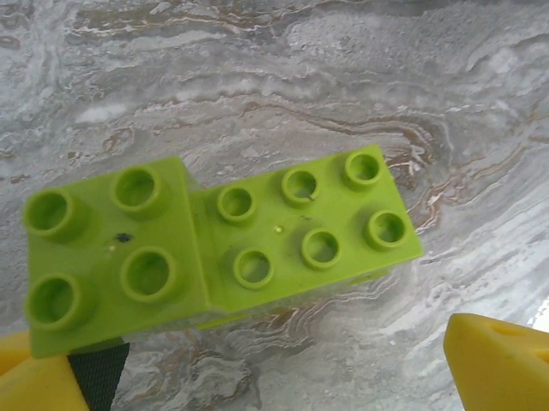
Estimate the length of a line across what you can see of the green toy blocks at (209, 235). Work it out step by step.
Physical size ≈ 7.7 cm
Edge pixels: (28, 275), (399, 194)
Size in the image = √((399 − 28)² + (275 − 194)²) = 380 px
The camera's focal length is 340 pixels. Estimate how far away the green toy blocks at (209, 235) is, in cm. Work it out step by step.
Depth = focal length × physical size / size in the image = 340 × 7.7 / 380 = 6.9 cm
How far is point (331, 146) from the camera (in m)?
0.209
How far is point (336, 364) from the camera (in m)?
0.167
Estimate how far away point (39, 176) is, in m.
0.205
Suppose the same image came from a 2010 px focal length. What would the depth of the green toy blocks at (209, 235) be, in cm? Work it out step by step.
Depth = focal length × physical size / size in the image = 2010 × 7.7 / 380 = 40.7 cm
